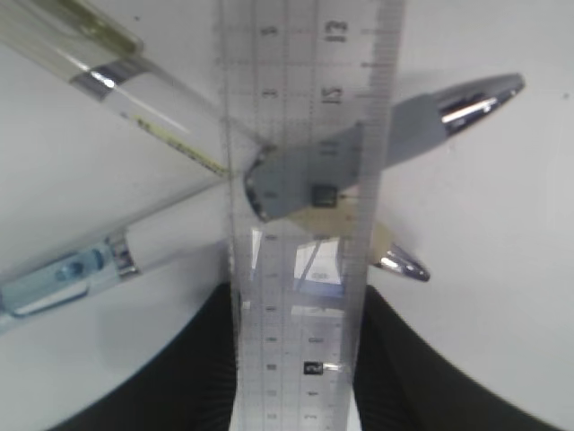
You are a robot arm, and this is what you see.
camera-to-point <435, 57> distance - 103mm
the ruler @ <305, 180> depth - 92mm
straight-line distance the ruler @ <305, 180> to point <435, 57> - 44mm
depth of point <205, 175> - 108mm
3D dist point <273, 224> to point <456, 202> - 51mm
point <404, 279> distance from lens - 122mm
